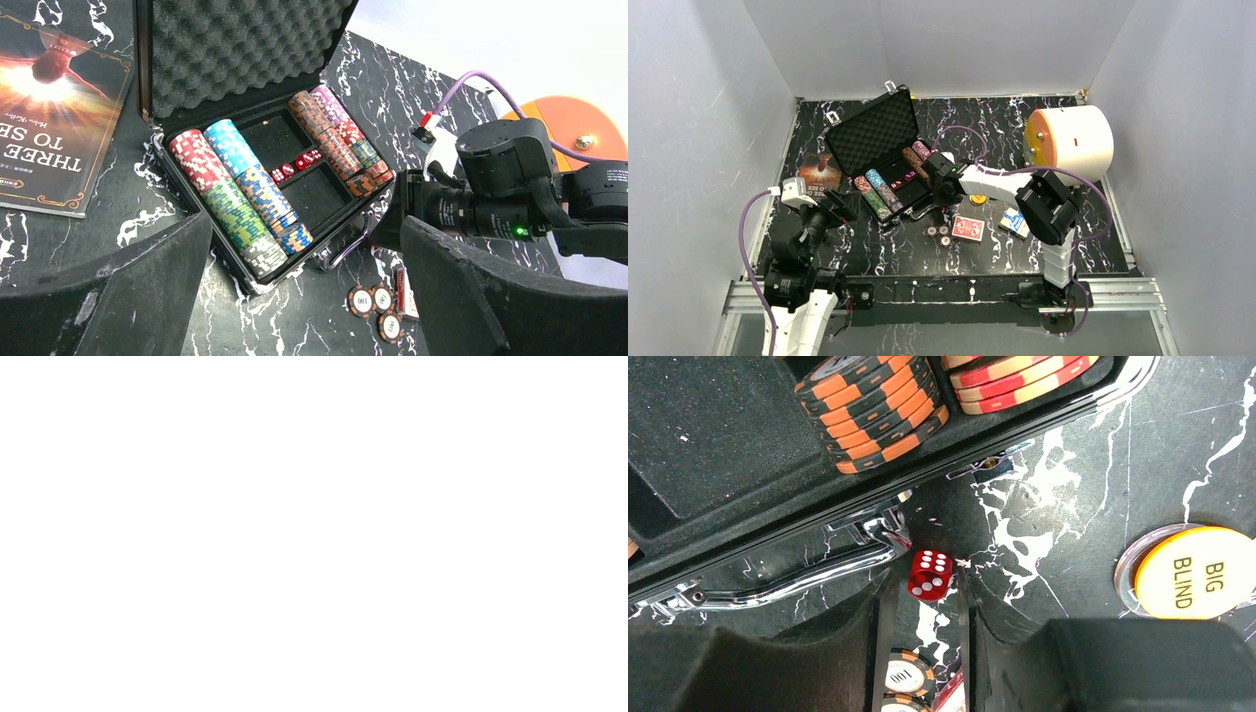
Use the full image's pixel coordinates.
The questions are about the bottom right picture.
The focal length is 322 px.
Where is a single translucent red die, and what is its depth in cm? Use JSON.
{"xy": [930, 575], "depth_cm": 15.0}
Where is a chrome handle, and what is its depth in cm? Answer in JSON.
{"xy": [813, 578], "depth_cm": 15.6}
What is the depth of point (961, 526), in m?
0.147
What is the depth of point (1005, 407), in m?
0.081
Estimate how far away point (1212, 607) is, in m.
0.143
